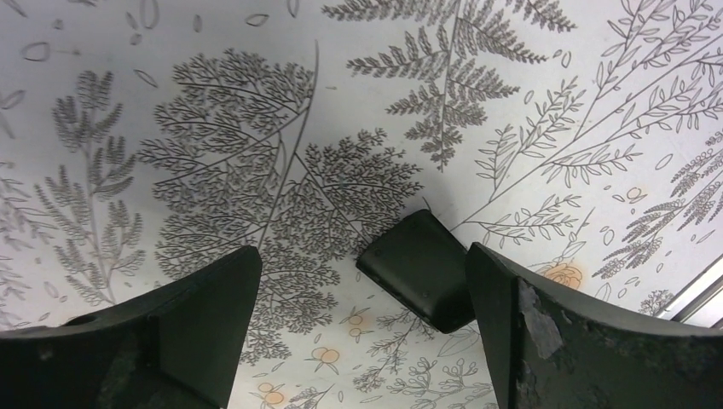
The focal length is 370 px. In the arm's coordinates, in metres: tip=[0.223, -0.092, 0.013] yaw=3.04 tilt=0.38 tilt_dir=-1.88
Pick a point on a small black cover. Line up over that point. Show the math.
Small black cover: at (413, 260)
Going straight down, the gripper lands at: (360, 236)
Offset right in the image ≈ 0.022 m
Offset up in the image ≈ -0.012 m
Image right, in the arm's axes = (cos(yaw), sin(yaw)) = (cos(3.04), sin(3.04)) = (-0.995, 0.101)
Image up, in the arm's axes = (-sin(yaw), cos(yaw)) = (-0.101, -0.995)
Move = offset right * image right + offset up * image up = 0.022 * (-0.995, 0.101) + (-0.012) * (-0.101, -0.995) = (-0.021, 0.014) m
Target = tip + move = (0.223, -0.092) + (-0.021, 0.014) = (0.202, -0.078) m
Length of the move = sqrt((-0.021)^2 + 0.014^2) = 0.025 m
Already lined up (within 0.02 m)? 0.025 >= 0.02, so no
